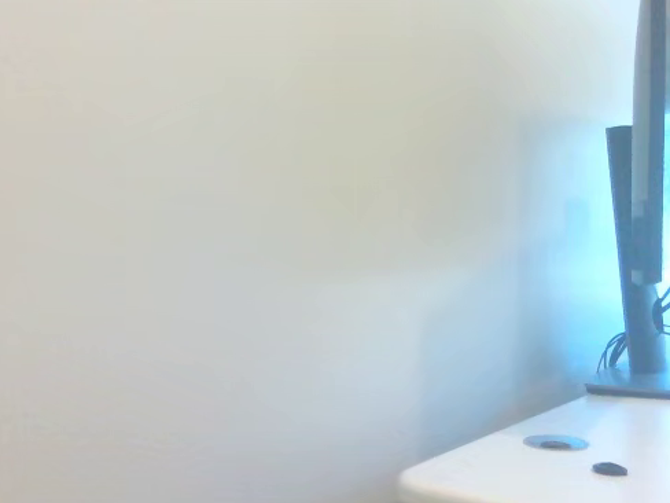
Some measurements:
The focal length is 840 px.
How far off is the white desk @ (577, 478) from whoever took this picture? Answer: Approximately 74.8 cm
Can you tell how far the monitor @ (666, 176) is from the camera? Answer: Approximately 93.4 cm
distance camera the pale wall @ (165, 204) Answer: Approximately 62.2 cm
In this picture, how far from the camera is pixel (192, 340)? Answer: Approximately 64.6 cm
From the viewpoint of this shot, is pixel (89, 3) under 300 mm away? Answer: No
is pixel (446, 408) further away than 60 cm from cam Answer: Yes
